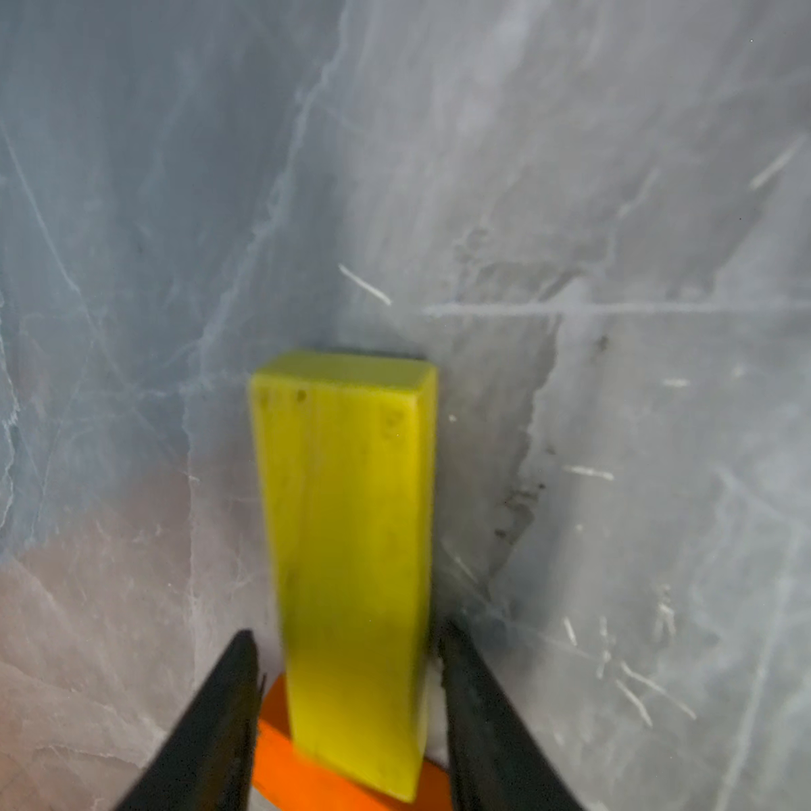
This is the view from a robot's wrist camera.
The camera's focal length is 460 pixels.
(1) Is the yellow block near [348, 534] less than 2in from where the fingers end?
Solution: yes
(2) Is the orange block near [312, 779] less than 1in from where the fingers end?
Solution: no
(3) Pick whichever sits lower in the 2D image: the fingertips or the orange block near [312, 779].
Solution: the orange block near [312, 779]
